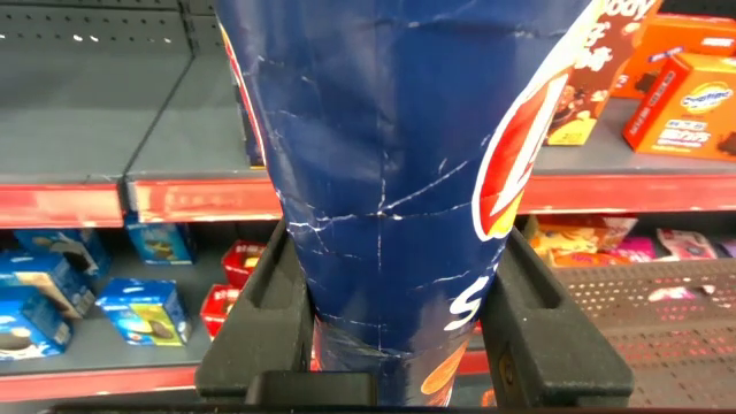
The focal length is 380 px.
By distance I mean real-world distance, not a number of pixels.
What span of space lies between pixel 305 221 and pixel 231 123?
1.120 feet

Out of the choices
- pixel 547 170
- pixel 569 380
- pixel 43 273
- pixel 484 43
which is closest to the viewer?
pixel 484 43

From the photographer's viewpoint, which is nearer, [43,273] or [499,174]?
[499,174]

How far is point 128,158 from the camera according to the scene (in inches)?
12.86

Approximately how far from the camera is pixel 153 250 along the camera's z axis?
731 millimetres

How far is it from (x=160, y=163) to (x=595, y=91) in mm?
425

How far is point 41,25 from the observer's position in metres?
0.46

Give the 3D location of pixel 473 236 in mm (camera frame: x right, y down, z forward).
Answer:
(19, 5, 69)

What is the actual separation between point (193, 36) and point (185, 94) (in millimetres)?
135

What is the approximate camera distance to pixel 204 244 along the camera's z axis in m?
0.78

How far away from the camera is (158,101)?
1.284 ft

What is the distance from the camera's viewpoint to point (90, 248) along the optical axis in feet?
2.27

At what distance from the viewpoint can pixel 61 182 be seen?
31.6cm

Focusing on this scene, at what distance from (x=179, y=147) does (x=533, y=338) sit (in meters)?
0.35

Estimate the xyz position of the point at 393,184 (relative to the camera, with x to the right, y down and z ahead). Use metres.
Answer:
(0.004, -0.004, 0.058)

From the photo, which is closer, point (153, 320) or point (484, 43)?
point (484, 43)

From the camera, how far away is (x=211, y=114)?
15.00 inches
